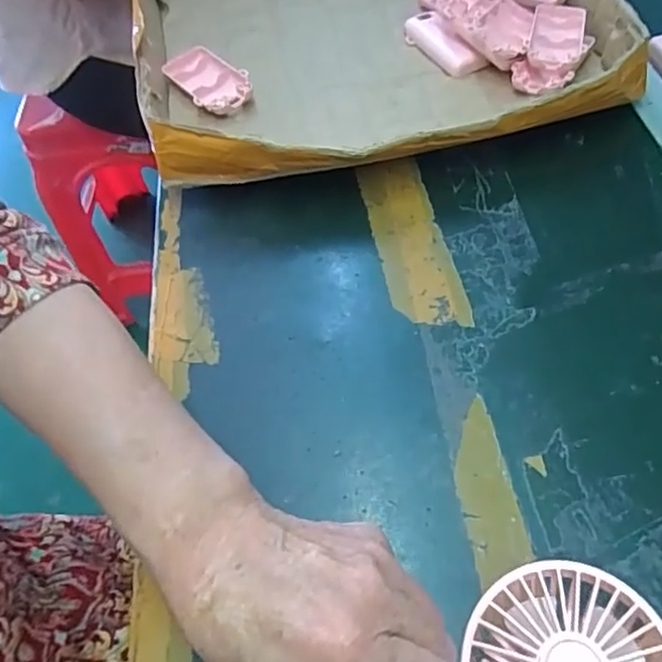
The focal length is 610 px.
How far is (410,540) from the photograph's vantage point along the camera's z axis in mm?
326

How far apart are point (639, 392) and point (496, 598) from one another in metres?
0.158

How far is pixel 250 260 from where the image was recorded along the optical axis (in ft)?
1.451

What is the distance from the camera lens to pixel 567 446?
33.6cm

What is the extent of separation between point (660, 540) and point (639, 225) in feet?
0.717

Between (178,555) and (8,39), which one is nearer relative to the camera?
(178,555)

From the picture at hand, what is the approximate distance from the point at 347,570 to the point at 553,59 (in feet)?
1.486

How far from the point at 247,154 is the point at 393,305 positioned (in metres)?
0.148

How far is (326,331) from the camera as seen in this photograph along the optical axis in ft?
1.309

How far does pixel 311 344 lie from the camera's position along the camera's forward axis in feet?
1.295

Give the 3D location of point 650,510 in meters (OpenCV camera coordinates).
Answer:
(0.169, 0.094, 0.313)

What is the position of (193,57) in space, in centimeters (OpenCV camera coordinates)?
(-12.7, -25.6, 56.2)

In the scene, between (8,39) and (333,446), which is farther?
(8,39)

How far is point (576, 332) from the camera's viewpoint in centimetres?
37.1

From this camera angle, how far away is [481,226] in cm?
42.9

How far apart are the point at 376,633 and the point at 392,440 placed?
132 mm

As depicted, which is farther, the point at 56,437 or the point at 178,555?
the point at 56,437

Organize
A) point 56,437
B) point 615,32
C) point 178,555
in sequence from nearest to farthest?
point 178,555 < point 56,437 < point 615,32

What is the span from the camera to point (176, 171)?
44.3 cm

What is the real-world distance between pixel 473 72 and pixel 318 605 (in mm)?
468

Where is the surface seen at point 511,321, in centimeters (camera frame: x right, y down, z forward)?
(11.8, -0.7, 38.3)

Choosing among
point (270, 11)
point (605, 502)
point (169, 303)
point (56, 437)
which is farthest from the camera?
point (270, 11)

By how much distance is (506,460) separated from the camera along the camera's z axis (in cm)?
33.9
